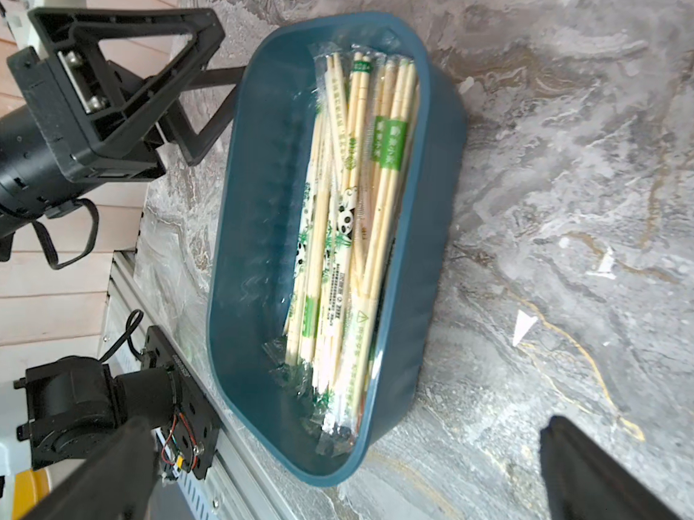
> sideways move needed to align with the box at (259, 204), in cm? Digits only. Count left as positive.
+7.6
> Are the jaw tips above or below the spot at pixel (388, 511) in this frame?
above
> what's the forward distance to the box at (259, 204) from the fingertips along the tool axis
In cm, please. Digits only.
22.6
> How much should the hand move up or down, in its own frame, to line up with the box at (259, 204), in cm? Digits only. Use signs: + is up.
-5.2
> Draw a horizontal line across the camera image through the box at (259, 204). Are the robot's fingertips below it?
yes
